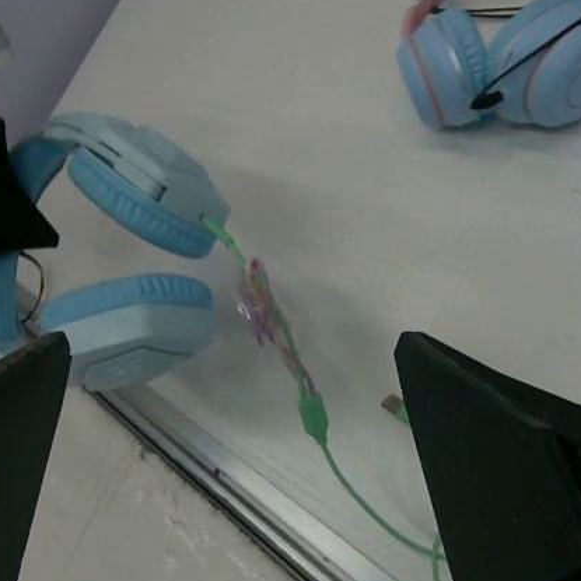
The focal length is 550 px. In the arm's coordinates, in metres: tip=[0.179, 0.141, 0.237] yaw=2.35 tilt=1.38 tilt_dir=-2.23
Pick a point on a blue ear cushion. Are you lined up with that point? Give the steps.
Blue ear cushion: at (111, 192)
Spot straight below the gripper: (462, 458)
Offset right in the image ~ -0.127 m
Offset up in the image ~ 0.139 m
Image right, in the arm's axes = (cos(yaw), sin(yaw)) = (cos(2.35), sin(2.35)) = (-0.703, 0.711)
Image up, in the arm's axes = (-sin(yaw), cos(yaw)) = (-0.711, -0.703)
Move = offset right * image right + offset up * image up = -0.127 * (-0.703, 0.711) + 0.139 * (-0.711, -0.703) = (-0.010, -0.188) m
Target = tip + move = (0.179, 0.141) + (-0.010, -0.188) = (0.169, -0.047) m
Length of the move = sqrt((-0.010)**2 + (-0.188)**2) = 0.188 m
Lined up (within 0.02 m)? 0.188 >= 0.02, so no
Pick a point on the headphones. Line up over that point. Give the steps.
Headphones: at (129, 328)
Spot straight below the gripper: (462, 458)
Offset right in the image ~ -0.130 m
Offset up in the image ~ 0.064 m
Image right, in the arm's axes = (cos(yaw), sin(yaw)) = (cos(2.35), sin(2.35)) = (-0.703, 0.711)
Image up, in the arm's axes = (-sin(yaw), cos(yaw)) = (-0.711, -0.703)
Move = offset right * image right + offset up * image up = -0.130 * (-0.703, 0.711) + 0.064 * (-0.711, -0.703) = (0.046, -0.137) m
Target = tip + move = (0.179, 0.141) + (0.046, -0.137) = (0.225, 0.004) m
Length of the move = sqrt(0.046**2 + (-0.137)**2) = 0.145 m
Lined up to begin with (within 0.02 m)? 0.145 >= 0.02, so no
